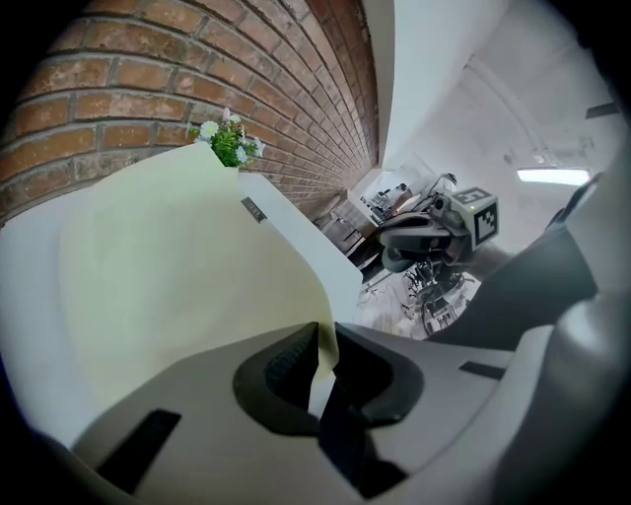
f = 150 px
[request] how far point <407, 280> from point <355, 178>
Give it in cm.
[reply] 279.0 centimeters
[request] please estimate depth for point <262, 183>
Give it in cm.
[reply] 52.7 centimeters
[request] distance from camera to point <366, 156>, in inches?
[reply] 61.5 inches
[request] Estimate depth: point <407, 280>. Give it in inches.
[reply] 132.2 inches
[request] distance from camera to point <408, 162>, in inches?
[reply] 95.5 inches
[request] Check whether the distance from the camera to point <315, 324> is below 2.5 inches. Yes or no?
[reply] no
